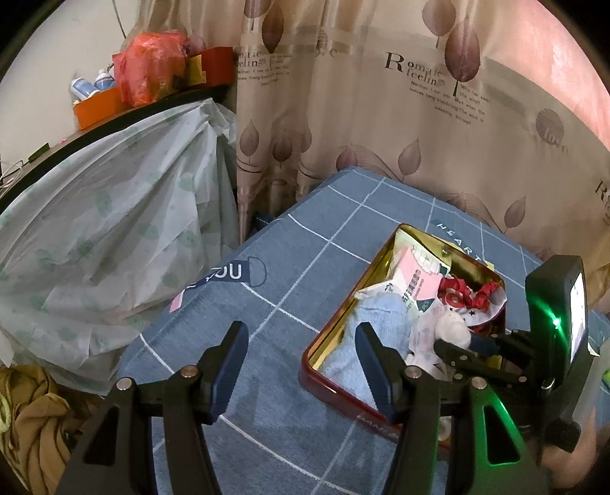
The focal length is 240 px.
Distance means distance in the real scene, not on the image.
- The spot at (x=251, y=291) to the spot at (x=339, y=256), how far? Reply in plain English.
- Best guess: 4.9 in.
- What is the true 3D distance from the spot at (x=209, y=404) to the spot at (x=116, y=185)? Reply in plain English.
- It's about 22.5 in.
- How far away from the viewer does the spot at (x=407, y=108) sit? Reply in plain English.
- Approximately 14.4 in.
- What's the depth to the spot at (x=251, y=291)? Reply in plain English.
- It's 10.0 in away.
